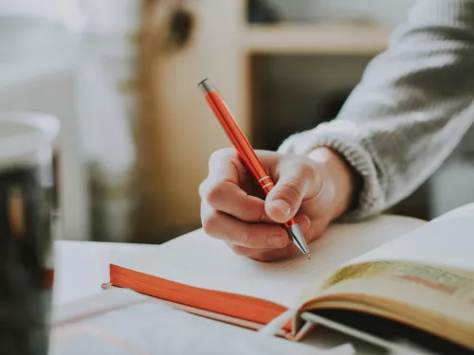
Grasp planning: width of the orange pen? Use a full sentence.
The true width of the orange pen is 0.9 centimeters.
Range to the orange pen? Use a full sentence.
The distance from the camera to the orange pen is 64.5 centimeters.
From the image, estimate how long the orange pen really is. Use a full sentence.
The true length of the orange pen, not its pixel size, is 13.0 centimeters.
